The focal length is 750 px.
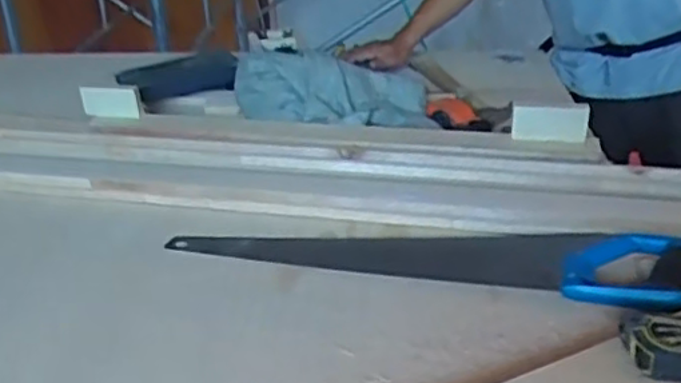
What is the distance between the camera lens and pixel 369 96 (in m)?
1.15

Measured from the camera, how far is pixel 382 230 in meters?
0.97

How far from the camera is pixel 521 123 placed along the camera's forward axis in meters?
1.05

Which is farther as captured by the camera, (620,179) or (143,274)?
(620,179)

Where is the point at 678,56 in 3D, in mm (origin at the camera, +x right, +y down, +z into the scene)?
(578, -230, 1318)

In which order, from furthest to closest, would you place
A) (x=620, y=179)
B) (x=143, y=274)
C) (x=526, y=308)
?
(x=620, y=179)
(x=143, y=274)
(x=526, y=308)

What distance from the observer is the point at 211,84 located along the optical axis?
130.4cm

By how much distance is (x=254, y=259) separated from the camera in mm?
913

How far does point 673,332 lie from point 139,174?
0.70 metres

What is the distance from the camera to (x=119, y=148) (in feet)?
3.65

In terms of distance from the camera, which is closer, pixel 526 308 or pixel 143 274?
pixel 526 308

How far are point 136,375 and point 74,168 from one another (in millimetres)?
438

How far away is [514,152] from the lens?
1046 millimetres

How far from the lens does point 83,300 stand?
829 mm

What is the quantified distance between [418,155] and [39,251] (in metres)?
0.52

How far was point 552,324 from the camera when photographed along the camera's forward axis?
0.80 meters

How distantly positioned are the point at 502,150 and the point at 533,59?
0.48 meters

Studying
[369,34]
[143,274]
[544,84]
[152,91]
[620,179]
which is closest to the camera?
[143,274]

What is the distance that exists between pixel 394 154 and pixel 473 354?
370 mm

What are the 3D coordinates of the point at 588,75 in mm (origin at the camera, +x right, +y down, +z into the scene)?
(456, -214, 1412)

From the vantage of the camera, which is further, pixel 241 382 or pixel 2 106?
pixel 2 106

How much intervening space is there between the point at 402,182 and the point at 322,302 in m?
0.24

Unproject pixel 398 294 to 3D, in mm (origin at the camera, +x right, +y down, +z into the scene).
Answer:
(65, 115, 840)
